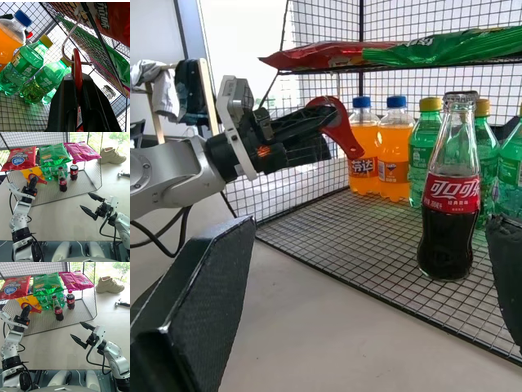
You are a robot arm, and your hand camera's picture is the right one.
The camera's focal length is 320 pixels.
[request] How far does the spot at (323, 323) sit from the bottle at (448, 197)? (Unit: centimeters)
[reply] 15.9 cm.
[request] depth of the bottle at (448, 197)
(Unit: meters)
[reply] 0.291 m.
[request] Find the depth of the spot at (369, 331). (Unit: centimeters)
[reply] 26.6 cm.
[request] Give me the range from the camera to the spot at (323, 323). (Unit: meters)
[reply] 0.278 m.
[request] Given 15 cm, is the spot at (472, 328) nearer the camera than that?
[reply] No.
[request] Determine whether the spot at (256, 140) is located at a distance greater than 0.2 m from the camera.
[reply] Yes.
